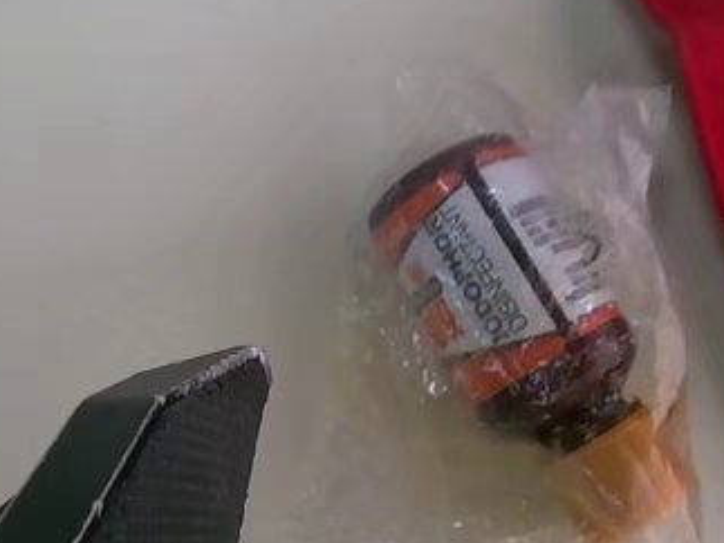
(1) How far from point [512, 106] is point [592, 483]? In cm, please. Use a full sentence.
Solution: Between point [592, 483] and point [512, 106], the distance is 7.7 cm.
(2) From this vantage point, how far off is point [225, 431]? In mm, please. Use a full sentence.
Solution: In this image, the depth of point [225, 431] is roughly 91 mm.
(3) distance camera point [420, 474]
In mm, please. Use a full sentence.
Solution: The distance from the camera to point [420, 474] is 148 mm.
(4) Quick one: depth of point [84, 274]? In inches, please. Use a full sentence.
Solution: Seen from the camera, point [84, 274] lies at a depth of 6.2 in.
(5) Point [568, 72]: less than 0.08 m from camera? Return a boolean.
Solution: false
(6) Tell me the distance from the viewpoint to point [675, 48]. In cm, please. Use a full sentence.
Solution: The distance between the lens and point [675, 48] is 17.8 cm.
